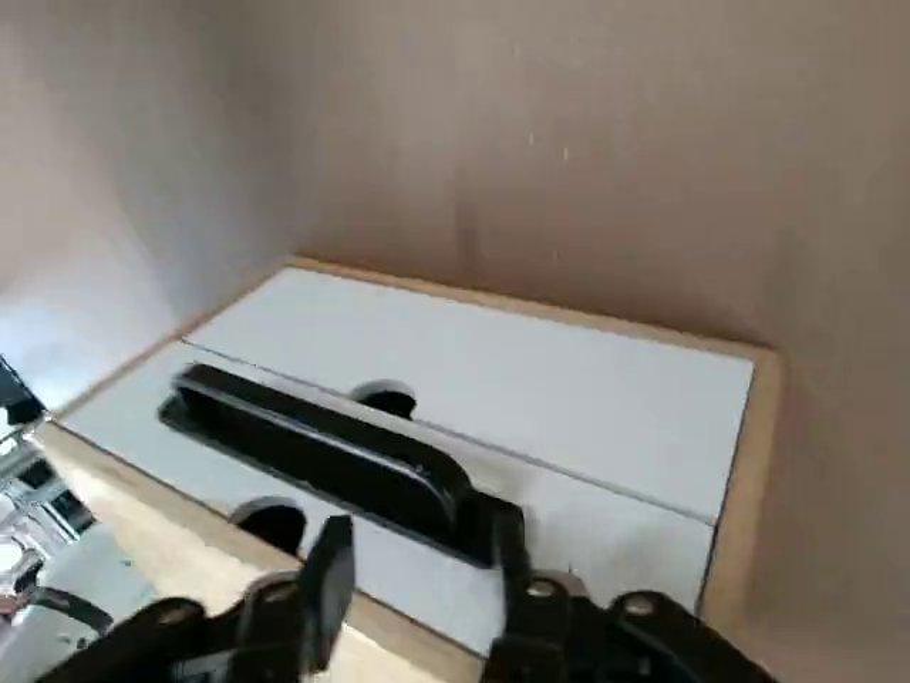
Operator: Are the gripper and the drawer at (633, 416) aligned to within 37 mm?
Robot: No.
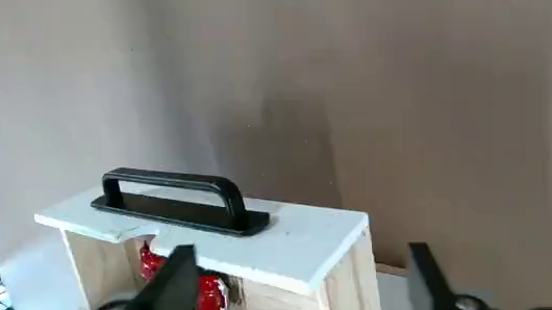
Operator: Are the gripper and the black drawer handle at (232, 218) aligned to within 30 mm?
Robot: No.
